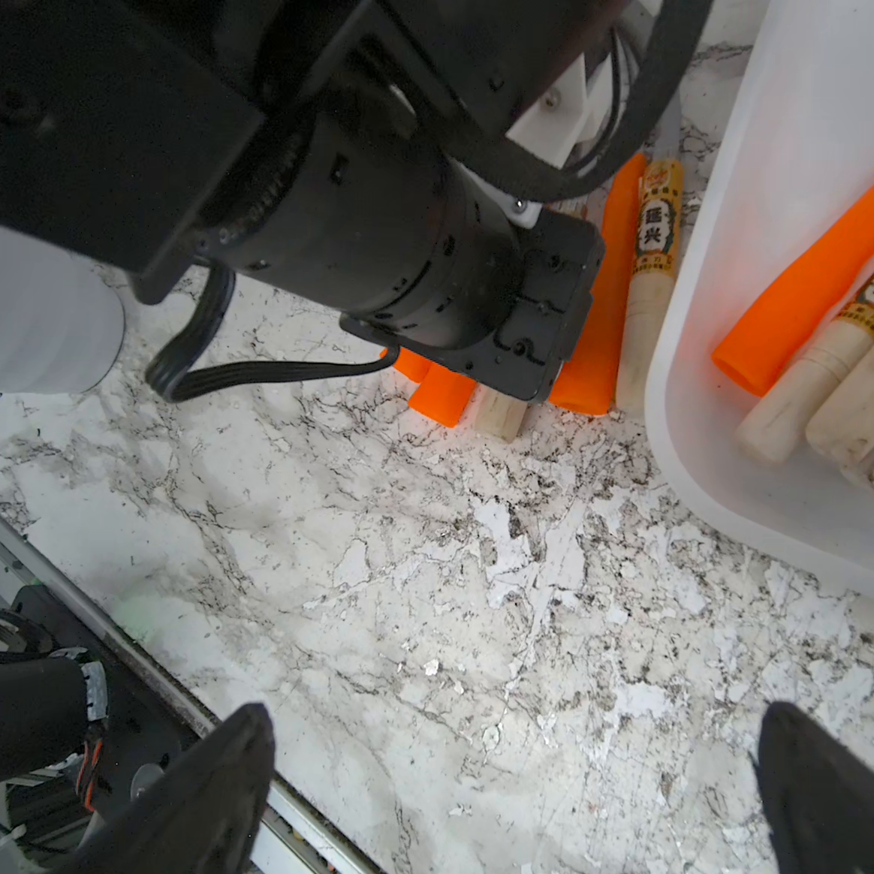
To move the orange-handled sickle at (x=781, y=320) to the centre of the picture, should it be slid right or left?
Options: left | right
left
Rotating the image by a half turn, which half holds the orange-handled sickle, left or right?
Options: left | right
left
